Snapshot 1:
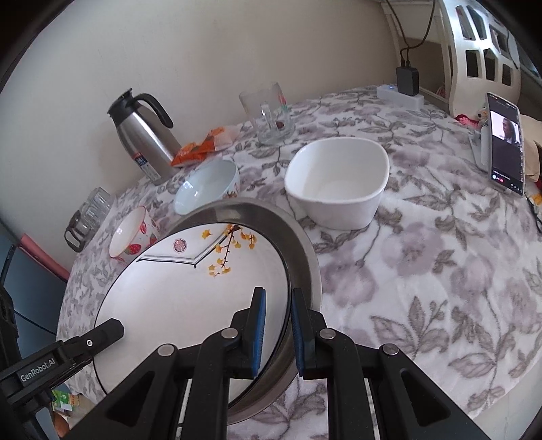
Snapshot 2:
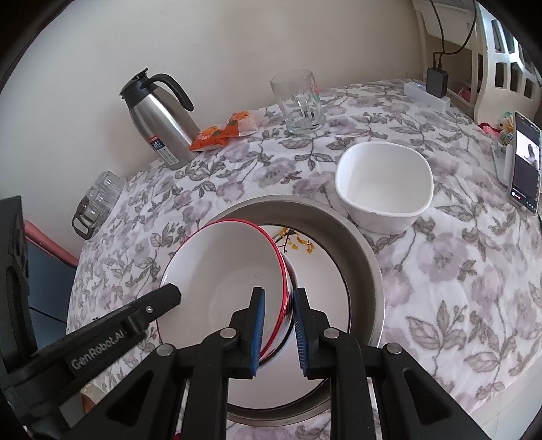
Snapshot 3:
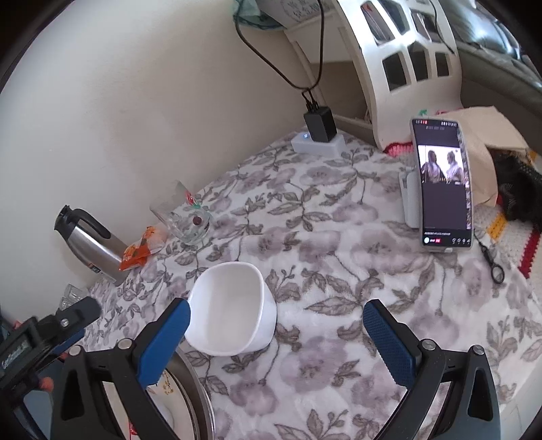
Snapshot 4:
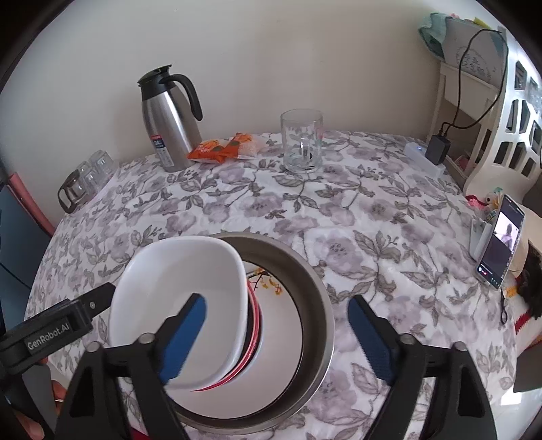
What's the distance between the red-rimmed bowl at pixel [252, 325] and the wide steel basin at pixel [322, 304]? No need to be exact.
84 mm

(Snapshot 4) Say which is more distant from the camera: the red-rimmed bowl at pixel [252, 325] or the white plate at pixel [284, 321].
The white plate

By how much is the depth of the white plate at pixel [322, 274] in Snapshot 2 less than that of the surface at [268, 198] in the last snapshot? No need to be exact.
195 mm

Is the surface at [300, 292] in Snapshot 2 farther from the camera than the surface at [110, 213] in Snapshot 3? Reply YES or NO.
NO

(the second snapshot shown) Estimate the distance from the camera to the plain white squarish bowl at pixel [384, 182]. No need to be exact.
249 mm

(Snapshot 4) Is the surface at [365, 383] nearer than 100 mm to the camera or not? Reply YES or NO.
NO

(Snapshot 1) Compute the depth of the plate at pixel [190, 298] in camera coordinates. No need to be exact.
179 mm

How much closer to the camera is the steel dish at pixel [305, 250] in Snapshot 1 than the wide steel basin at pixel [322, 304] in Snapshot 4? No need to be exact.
38 mm

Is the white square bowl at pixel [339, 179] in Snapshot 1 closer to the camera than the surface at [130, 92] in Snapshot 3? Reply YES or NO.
YES

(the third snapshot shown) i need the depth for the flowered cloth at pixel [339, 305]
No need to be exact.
217 mm

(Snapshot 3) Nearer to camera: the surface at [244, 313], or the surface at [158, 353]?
The surface at [158, 353]

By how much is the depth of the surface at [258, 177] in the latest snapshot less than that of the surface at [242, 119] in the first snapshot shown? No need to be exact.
125 mm

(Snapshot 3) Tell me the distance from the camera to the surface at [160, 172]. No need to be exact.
491 mm

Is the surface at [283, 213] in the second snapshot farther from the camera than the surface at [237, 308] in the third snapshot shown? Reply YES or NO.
NO

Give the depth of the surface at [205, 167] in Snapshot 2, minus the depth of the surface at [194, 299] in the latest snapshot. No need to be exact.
314 mm

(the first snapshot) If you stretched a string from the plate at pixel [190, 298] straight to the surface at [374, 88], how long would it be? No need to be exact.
631 mm

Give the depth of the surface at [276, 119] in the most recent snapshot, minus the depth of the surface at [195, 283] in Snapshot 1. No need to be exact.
333 mm

